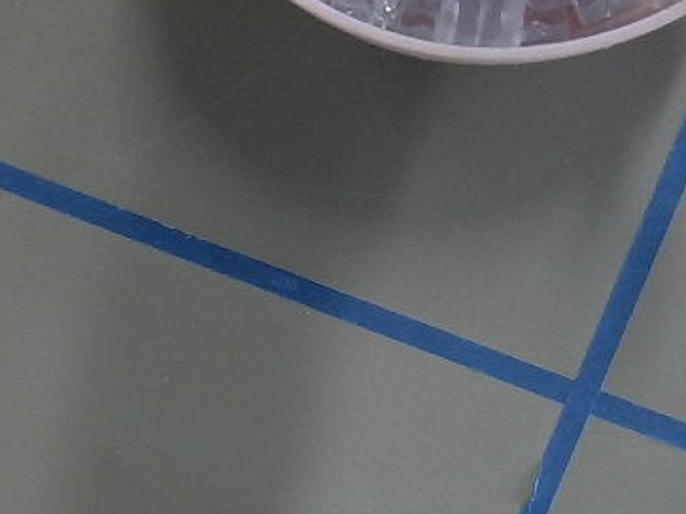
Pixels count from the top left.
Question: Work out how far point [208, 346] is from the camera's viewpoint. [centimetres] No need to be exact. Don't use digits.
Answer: thirty-five centimetres

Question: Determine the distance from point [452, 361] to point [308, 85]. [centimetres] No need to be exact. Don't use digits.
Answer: twelve centimetres

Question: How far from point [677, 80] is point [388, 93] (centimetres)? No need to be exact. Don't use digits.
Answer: eleven centimetres

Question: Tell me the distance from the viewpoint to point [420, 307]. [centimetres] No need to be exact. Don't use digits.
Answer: thirty-four centimetres

